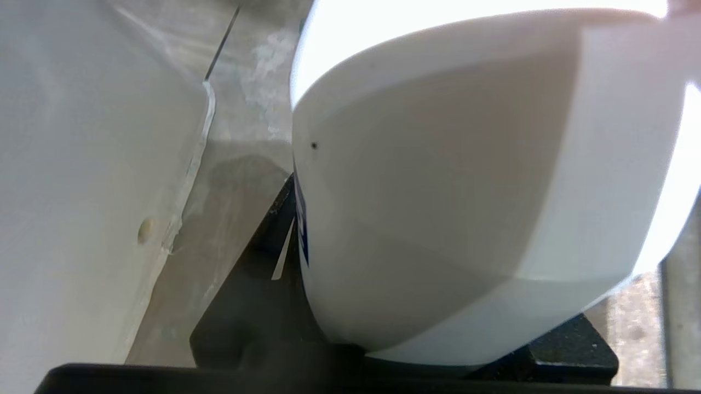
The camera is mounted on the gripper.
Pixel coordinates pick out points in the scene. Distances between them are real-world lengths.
Straight-line distance, pixel (61, 354) to pixel (562, 361)? No need to be exact.

approx. 24 cm

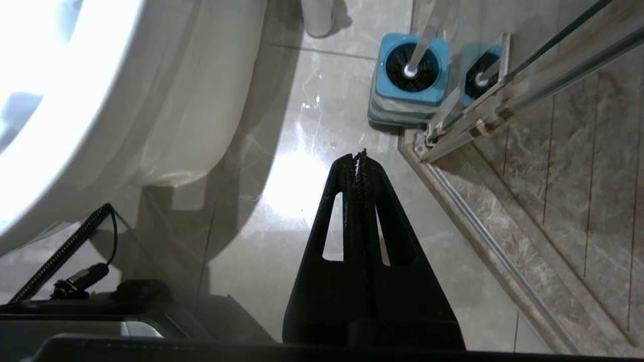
Straight-line distance, pixel (229, 268) to the brush holder near (407, 83)? No need to be exact.

approx. 46 cm

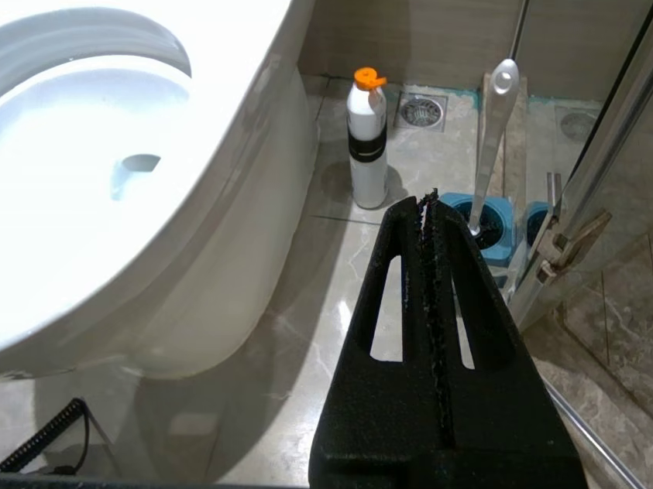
Straight-line distance, pixel (119, 411) to the orange cap near (368, 79)? No need to be exact.

approx. 61 cm

